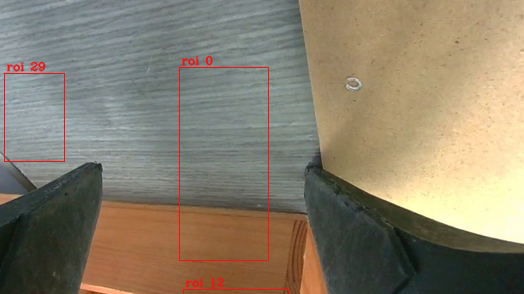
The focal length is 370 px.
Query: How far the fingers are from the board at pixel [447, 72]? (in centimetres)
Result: 8.9 centimetres.
